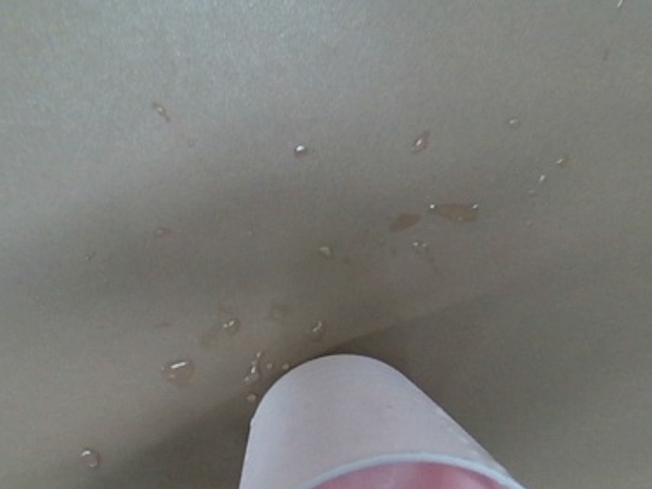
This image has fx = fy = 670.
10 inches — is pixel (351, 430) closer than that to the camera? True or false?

True

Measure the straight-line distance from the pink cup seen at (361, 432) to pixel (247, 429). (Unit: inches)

Approx. 3.0 inches

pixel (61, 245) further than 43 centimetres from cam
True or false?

False

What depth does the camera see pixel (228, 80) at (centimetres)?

Approx. 19.1 centimetres

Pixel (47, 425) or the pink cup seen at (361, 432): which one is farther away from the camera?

Pixel (47, 425)

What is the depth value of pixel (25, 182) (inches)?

Approx. 7.4 inches

